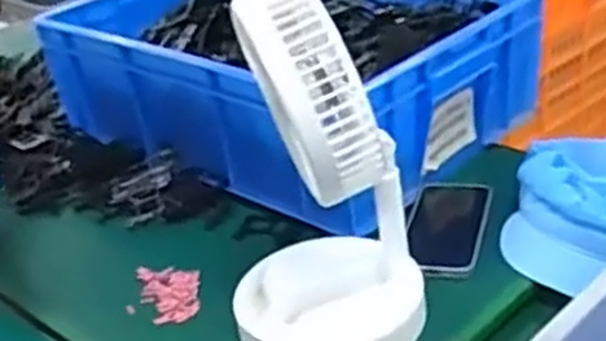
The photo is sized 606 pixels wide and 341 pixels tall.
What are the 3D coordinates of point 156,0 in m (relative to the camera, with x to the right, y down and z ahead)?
(-0.186, -0.214, 1.138)

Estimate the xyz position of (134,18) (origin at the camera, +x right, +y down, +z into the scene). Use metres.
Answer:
(-0.213, -0.190, 1.129)

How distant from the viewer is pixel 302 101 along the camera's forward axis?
1.810ft

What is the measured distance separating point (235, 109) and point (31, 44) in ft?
1.716

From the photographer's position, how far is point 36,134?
1093 millimetres

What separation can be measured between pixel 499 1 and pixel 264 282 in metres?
0.412

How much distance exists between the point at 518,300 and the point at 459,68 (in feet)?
0.801

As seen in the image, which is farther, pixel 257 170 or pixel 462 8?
pixel 462 8

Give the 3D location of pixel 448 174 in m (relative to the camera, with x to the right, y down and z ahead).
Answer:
(0.155, 0.004, 0.905)

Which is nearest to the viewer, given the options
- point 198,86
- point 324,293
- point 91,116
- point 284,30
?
point 284,30

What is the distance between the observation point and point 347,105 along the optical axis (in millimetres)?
563

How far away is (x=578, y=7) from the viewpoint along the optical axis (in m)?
1.356

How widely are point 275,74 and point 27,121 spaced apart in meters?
0.655

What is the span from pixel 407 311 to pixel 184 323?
20.0 cm

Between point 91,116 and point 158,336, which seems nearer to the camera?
point 158,336

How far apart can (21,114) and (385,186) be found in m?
0.625

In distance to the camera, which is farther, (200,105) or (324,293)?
(200,105)

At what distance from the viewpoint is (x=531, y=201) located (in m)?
0.766

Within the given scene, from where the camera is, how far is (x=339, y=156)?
56.8cm

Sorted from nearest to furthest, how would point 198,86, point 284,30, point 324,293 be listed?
point 284,30
point 324,293
point 198,86

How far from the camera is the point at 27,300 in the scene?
2.770ft

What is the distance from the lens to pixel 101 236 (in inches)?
35.66

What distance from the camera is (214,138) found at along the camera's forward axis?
888mm
